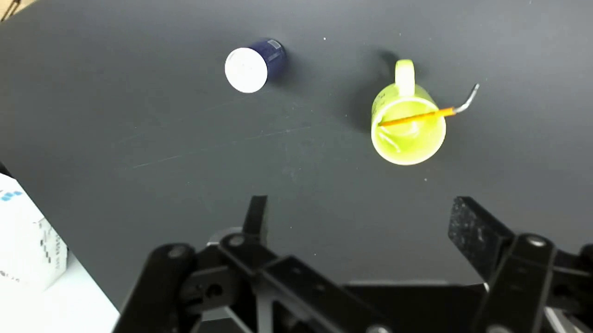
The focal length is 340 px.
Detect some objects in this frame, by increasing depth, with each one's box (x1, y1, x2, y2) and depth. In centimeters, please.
1. orange handled metal tool: [378, 84, 479, 126]; 37.2 cm
2. blue can white lid: [225, 48, 268, 93]; 40.8 cm
3. yellow-green mug: [371, 60, 446, 165]; 46.0 cm
4. white box: [0, 174, 67, 291]; 100.9 cm

